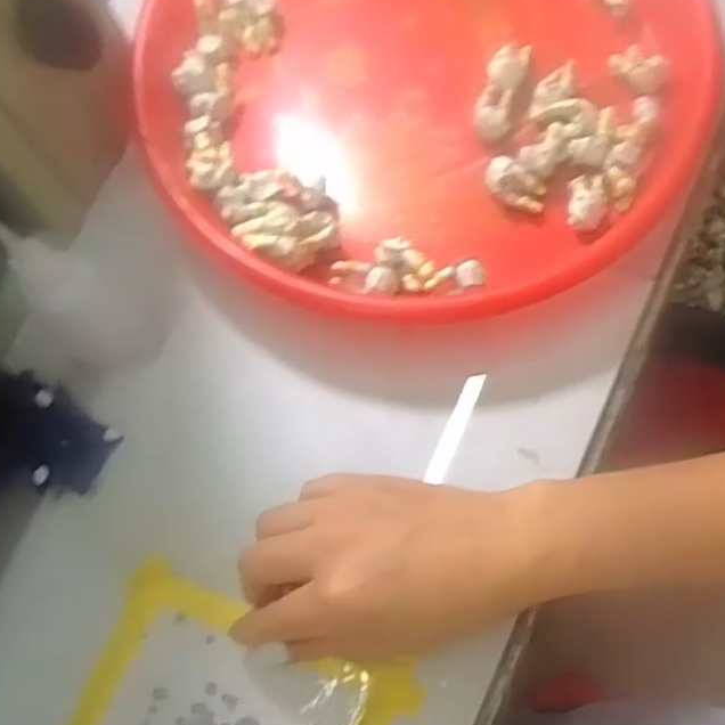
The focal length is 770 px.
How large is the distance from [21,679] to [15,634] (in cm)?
2.3

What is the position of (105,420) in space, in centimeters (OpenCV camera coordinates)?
(-12.4, 3.3, 40.7)

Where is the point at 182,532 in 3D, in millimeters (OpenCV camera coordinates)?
(-88, 88, 394)

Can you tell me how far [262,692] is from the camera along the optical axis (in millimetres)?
339

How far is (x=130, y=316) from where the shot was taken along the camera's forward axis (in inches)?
15.82

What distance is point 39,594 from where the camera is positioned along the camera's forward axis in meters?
0.386

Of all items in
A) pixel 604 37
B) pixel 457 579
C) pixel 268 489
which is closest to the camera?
pixel 457 579

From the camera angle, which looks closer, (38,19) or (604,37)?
(38,19)

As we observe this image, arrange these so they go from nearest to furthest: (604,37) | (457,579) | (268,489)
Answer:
(457,579), (268,489), (604,37)

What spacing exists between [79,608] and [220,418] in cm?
11.4

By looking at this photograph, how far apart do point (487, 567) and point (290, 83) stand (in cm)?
31.3

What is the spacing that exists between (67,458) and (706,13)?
15.31 inches

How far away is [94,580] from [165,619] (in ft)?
0.159

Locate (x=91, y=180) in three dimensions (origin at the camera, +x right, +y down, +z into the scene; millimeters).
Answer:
(-135, -87, 453)

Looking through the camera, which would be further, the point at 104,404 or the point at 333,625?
the point at 104,404

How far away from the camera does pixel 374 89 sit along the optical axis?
47.3cm

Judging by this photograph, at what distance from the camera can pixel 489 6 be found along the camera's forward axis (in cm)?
47.4

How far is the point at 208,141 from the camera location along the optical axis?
44.9cm

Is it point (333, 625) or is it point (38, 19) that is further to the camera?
point (38, 19)

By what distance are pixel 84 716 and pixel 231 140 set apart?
0.308m

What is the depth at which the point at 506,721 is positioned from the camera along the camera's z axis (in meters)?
0.490

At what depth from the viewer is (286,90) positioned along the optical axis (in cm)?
48.0

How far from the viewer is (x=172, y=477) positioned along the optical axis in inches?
15.84
